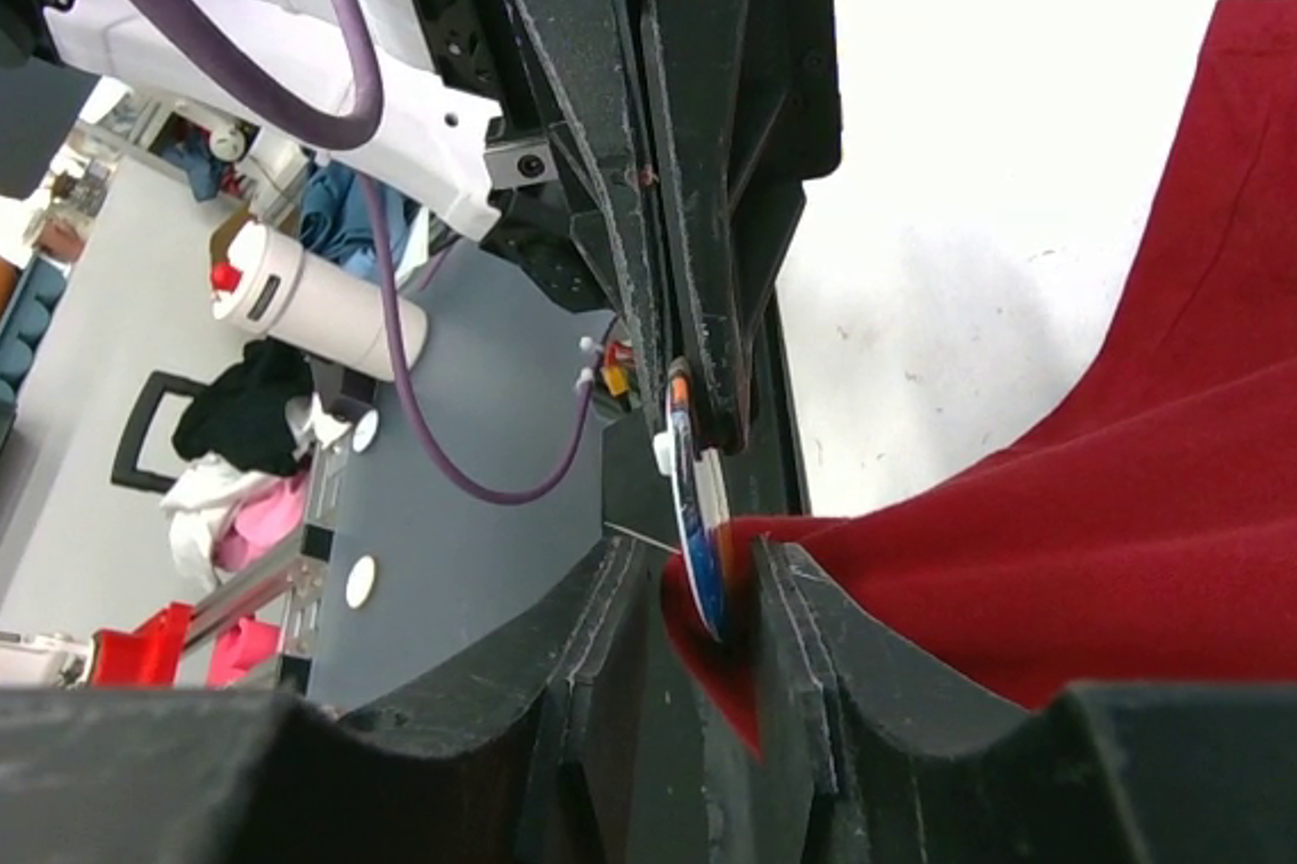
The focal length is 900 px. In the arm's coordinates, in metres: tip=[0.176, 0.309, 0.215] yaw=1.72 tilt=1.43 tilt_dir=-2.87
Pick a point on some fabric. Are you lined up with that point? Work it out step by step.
Fabric: at (1218, 509)
Spot straight below the gripper: (1135, 714)
Offset right in the picture ≈ 0.047 m
Offset up in the picture ≈ 0.045 m
Picture right, in the arm's axes = (cos(yaw), sin(yaw)) = (cos(1.72), sin(1.72)) = (-0.149, 0.989)
Picture up, in the arm's axes = (-sin(yaw), cos(yaw)) = (-0.989, -0.149)
Move = offset right · picture right + offset up · picture up = 0.047 · (-0.149, 0.989) + 0.045 · (-0.989, -0.149) = (-0.052, 0.040) m
Goal = tip + move = (0.176, 0.309) + (-0.052, 0.040) = (0.124, 0.349) m
Length of the move = √((-0.052)² + 0.040²) = 0.066 m
Lined up (within 0.02 m)? 0.066 ≥ 0.02, so no
